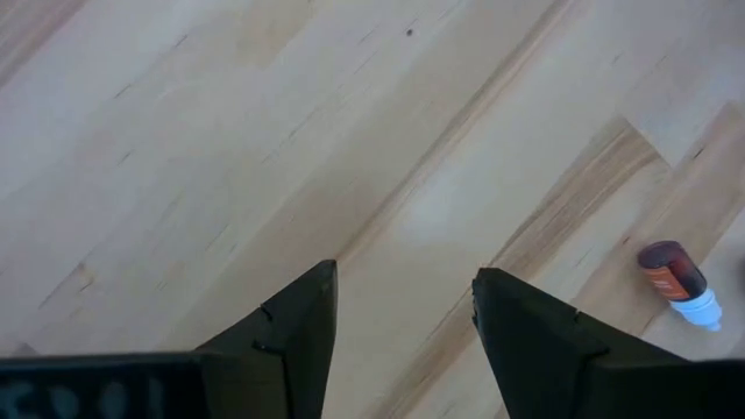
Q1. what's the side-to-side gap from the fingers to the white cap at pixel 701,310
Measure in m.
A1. 0.141 to the right

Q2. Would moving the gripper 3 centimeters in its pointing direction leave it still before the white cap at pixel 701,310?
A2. yes

